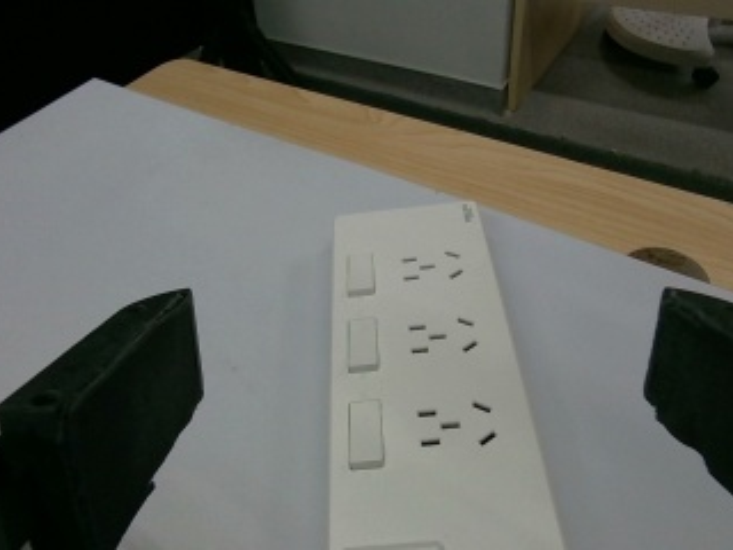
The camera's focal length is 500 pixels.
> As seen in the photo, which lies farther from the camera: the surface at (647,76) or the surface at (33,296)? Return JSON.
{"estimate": "surface at (647,76)"}
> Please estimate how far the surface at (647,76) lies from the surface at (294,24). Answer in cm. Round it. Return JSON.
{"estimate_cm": 116}
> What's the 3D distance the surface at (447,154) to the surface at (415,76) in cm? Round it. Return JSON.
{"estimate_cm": 127}
